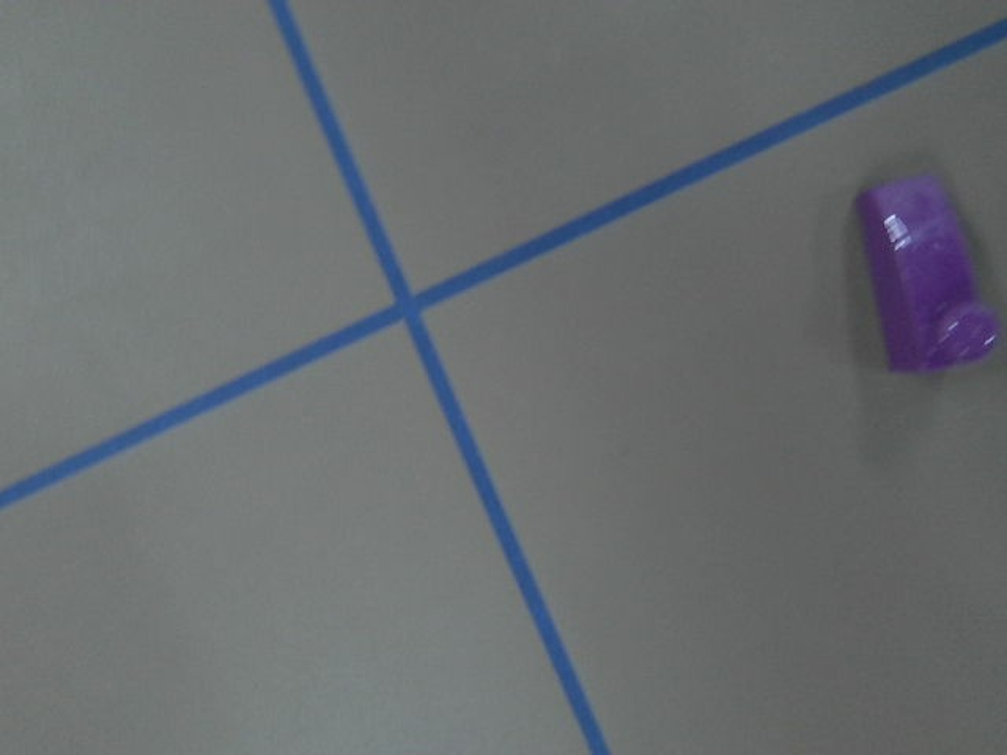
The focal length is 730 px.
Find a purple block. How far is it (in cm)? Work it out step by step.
Pixel: (938, 326)
Edge pixels: (909, 180), (948, 366)
Apparent size = √((948 - 909)² + (366 - 180)²) = 190 px
Physical size ≈ 9.4 cm
Depth = focal length × physical size / apparent size = 730 × 9.4 / 190 = 36.1 cm
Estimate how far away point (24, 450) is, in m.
0.42
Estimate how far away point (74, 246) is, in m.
0.42
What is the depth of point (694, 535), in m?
0.40
